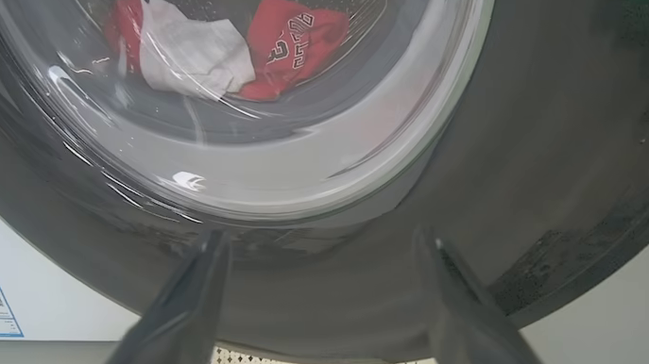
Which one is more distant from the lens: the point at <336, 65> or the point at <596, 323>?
the point at <596, 323>

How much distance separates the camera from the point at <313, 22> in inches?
17.2 inches

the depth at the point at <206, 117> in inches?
16.1 inches

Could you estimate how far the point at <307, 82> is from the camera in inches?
17.7 inches

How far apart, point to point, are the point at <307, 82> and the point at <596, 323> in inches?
24.7 inches

